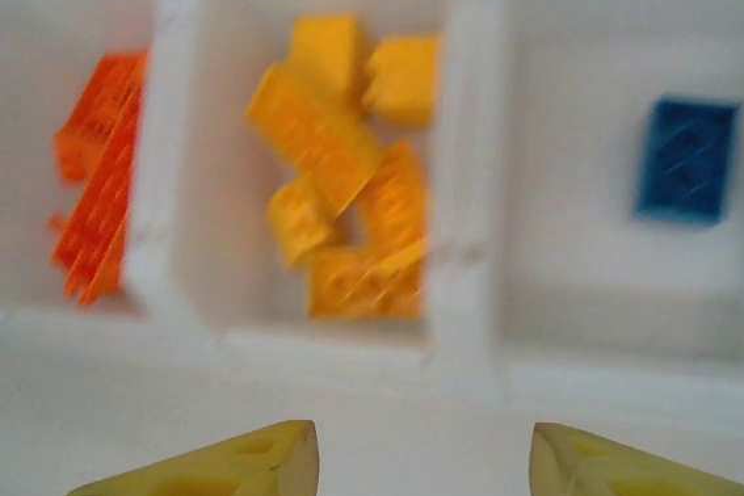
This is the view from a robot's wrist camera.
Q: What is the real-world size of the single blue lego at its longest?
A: ~4.9 centimeters
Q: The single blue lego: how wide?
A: ~3.2 centimeters
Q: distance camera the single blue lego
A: ~20.2 centimeters
